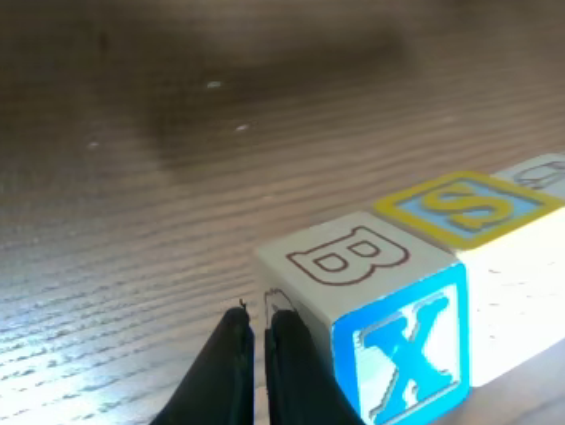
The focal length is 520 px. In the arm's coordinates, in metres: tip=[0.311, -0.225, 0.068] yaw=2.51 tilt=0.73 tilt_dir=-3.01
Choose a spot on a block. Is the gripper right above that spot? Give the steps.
Block: pixel (374, 286)
Where the gripper would land: (124, 267)
Gap right in the picture ≈ 0.013 m
Gap up in the picture ≈ 0.011 m (measured parallel to the ground, though from here the point appears below the landing spot)
Picture right, in the arm's axes = (cos(yaw), sin(yaw)) = (cos(2.51), sin(2.51)) = (-0.807, 0.590)
Picture up, in the arm's axes = (-sin(yaw), cos(yaw)) = (-0.590, -0.807)
Move = gap right · picture right + gap up · picture up = 0.013 · (-0.807, 0.590) + 0.011 · (-0.590, -0.807) = (-0.017, -0.001) m
Target = tip + move = (0.311, -0.225) + (-0.017, -0.001) = (0.294, -0.226) m
Distance to move = √((-0.017)² + (-0.001)²) = 0.017 m
Lined up (within 0.02 m)? 0.017 < 0.02, so yes
